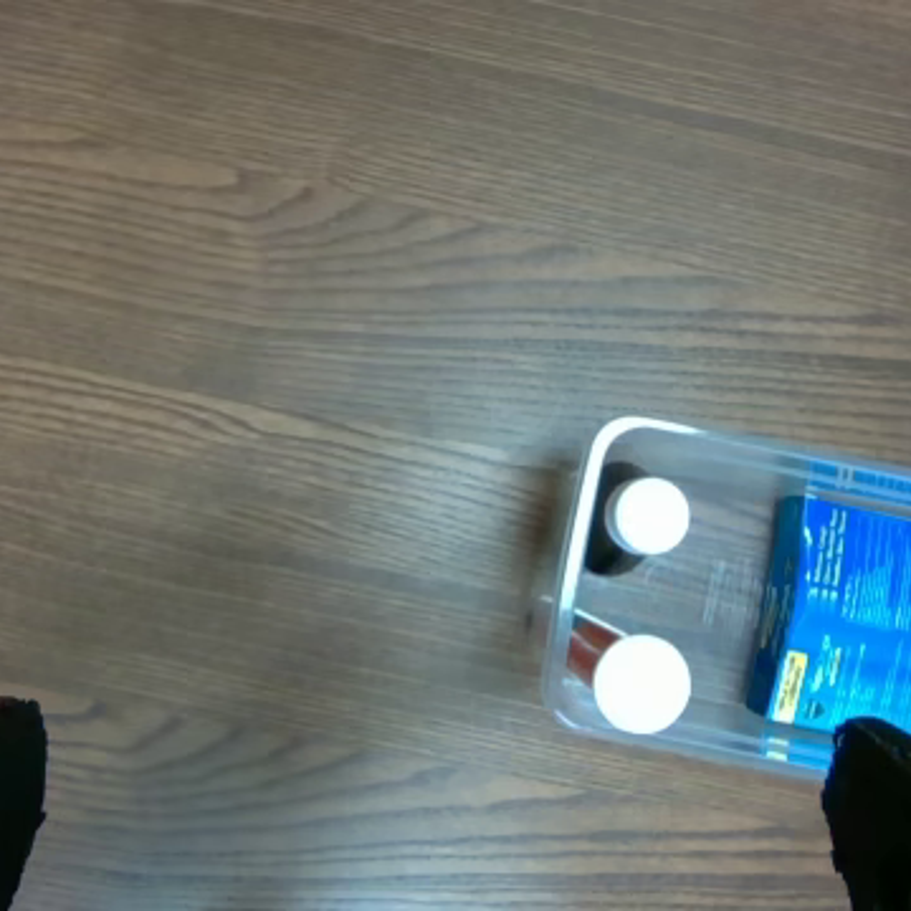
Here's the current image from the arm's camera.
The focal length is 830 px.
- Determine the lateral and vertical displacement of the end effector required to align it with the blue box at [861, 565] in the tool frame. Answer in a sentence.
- To line the gripper up with the blue box at [861, 565] in its own frame, it should move 0.213 metres to the right and 0.155 metres down.
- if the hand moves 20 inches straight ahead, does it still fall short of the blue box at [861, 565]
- No.
